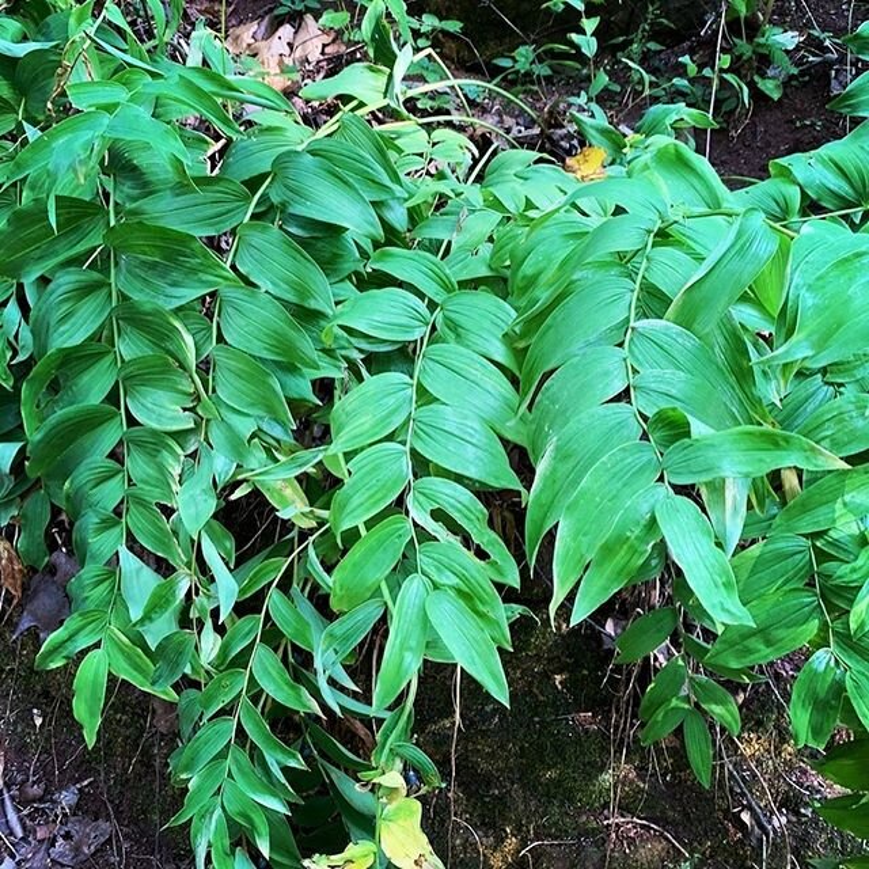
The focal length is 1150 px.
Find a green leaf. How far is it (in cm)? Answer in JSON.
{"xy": [744, 455], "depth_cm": 66.9}
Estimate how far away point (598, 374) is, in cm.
72.0
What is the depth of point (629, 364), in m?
0.717
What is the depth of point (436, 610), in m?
0.745
